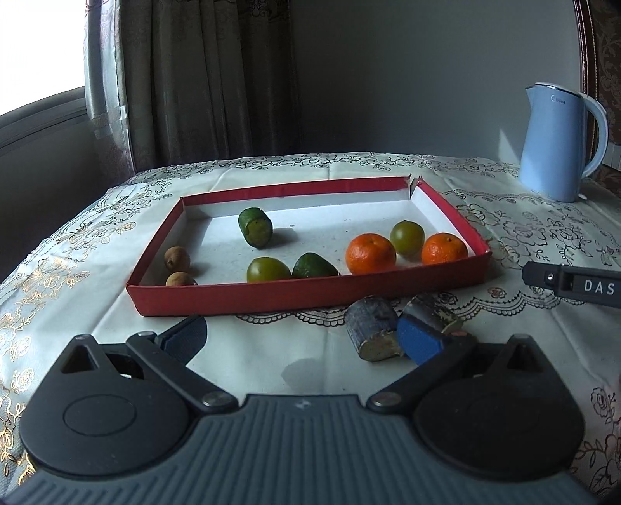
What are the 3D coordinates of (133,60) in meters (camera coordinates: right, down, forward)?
(-0.439, -0.482, 0.541)

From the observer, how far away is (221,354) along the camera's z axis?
187 mm

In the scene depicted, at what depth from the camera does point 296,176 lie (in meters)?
0.49

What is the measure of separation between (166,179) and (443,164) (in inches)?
22.95

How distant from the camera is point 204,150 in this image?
2.775 ft

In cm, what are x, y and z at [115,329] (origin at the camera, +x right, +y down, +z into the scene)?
(-15.9, 7.1, 20.2)

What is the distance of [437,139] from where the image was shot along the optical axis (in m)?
1.03

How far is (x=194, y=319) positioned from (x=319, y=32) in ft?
4.38

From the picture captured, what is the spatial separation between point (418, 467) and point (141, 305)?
22.7 cm

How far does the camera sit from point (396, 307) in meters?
0.22

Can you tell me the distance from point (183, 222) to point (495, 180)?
1.856 ft

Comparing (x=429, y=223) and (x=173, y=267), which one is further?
(x=429, y=223)

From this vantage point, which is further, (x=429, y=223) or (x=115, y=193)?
(x=115, y=193)

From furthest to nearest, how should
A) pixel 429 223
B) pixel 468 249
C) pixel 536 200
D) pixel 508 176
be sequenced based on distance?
pixel 508 176
pixel 536 200
pixel 429 223
pixel 468 249

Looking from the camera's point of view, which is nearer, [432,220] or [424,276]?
[424,276]

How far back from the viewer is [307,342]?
7.68 inches

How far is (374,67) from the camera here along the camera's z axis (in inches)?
39.86

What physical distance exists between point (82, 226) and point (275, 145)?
0.95 m

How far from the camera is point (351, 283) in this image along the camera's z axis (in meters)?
0.20

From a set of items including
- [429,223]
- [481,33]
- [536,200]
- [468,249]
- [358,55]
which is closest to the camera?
[468,249]

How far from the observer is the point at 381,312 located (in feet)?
0.56

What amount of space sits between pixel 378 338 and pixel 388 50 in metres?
1.20

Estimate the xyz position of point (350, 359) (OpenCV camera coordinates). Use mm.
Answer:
(31, 75, 179)
